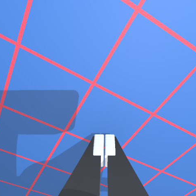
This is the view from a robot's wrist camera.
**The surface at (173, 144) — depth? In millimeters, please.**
The camera is 130 millimeters from the surface at (173, 144).

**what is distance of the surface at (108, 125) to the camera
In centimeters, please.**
That's 12.3 centimeters.

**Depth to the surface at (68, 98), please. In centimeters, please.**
I'd estimate 11.3 centimeters.

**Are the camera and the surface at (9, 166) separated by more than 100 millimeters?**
yes

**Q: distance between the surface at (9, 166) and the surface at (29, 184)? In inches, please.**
Best guess: 1.2 inches.

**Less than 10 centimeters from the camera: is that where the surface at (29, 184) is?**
no

